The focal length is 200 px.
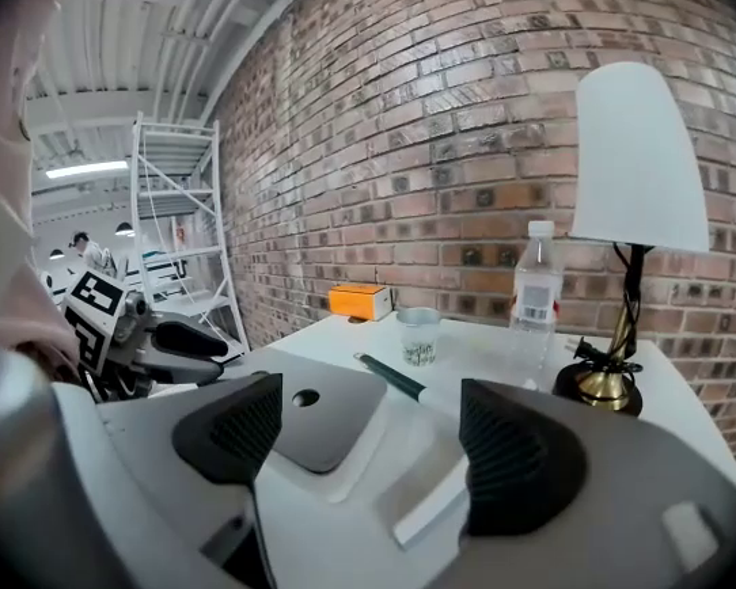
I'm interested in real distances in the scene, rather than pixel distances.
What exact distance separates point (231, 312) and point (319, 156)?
1.394 m

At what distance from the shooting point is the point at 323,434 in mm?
130

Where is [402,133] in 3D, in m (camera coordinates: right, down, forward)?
(0.079, -0.371, 0.391)

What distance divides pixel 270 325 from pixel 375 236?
0.855m

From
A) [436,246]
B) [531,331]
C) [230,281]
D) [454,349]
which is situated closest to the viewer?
[531,331]

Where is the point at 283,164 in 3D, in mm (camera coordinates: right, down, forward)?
(-341, -510, 693)

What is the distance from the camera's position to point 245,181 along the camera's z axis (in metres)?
0.943

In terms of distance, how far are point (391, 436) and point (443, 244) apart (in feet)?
1.182

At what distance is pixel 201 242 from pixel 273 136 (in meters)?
1.577

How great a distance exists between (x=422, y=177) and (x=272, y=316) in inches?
38.20

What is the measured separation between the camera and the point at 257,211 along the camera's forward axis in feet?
2.953

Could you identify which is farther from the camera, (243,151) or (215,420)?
(243,151)

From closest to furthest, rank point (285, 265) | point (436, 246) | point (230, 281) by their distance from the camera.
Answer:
1. point (436, 246)
2. point (285, 265)
3. point (230, 281)

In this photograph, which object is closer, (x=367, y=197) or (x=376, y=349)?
(x=376, y=349)

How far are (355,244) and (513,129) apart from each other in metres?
0.457

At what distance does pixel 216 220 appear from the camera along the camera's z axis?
4.111ft

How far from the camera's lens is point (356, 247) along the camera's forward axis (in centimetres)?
56.0

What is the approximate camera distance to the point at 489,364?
10.38 inches

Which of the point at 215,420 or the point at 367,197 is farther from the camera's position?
the point at 367,197

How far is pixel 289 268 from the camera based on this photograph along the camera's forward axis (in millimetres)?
807

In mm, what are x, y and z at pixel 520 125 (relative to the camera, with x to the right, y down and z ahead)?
(277, -304, 247)

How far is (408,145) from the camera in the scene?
1.287ft

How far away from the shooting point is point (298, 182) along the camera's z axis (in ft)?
2.159
